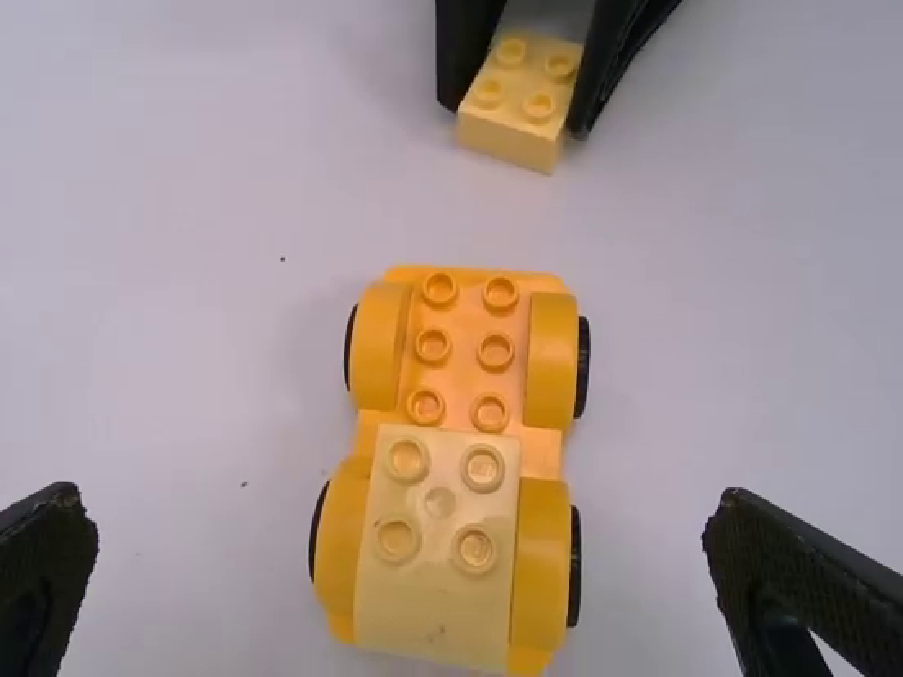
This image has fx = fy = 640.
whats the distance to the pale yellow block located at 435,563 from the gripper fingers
40 millimeters from the fingertips.
